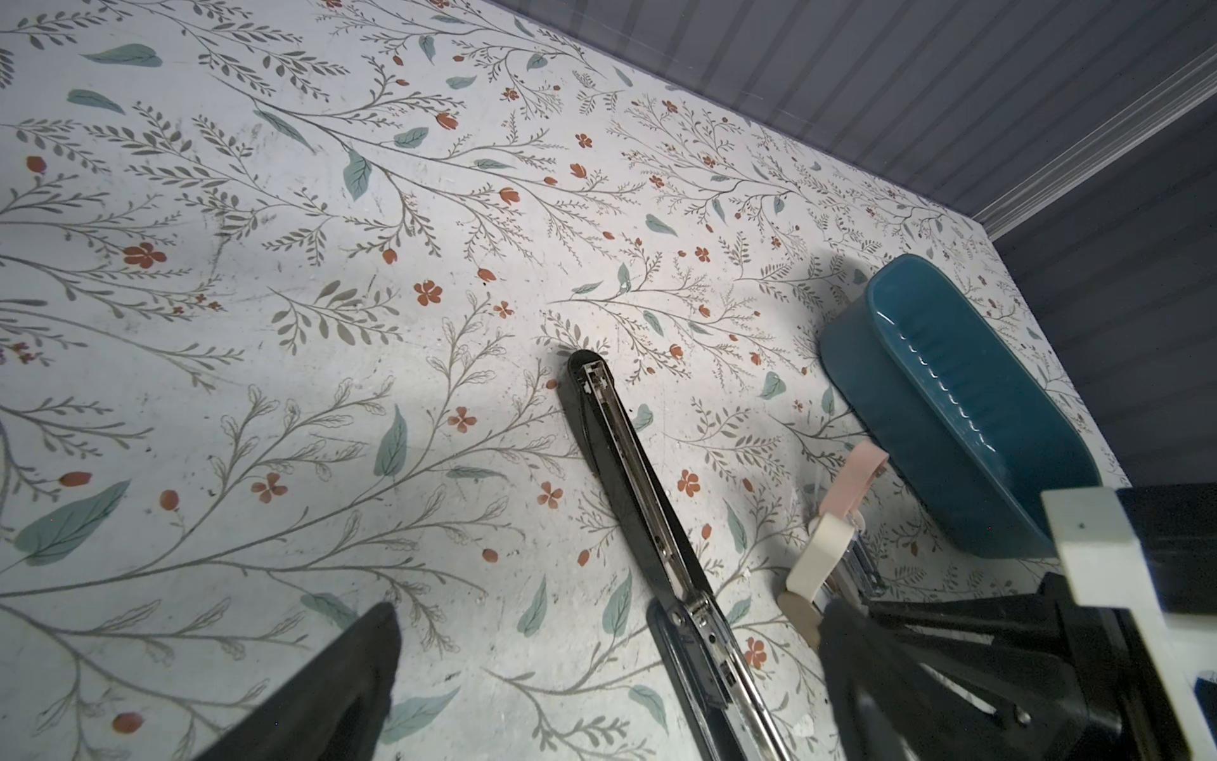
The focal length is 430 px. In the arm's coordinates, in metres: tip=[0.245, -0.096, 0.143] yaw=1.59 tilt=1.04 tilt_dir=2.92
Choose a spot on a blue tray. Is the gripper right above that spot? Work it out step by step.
Blue tray: at (961, 463)
Spot straight below the gripper: (499, 639)
Error right in the picture: about 0.318 m
Error up in the picture: about 0.104 m
Picture right, in the arm's axes = (cos(yaw), sin(yaw)) = (cos(1.59), sin(1.59)) = (-0.019, 1.000)
Picture up, in the arm's axes = (-sin(yaw), cos(yaw)) = (-1.000, -0.019)
Move = error right * picture right + error up * picture up = 0.318 * (-0.019, 1.000) + 0.104 * (-1.000, -0.019) = (-0.110, 0.316) m
New position = tip + move = (0.245, -0.096) + (-0.110, 0.316) = (0.135, 0.220) m
Length of the move = sqrt((-0.110)^2 + 0.316^2) = 0.335 m
Lined up (within 0.02 m)? 0.335 >= 0.02, so no
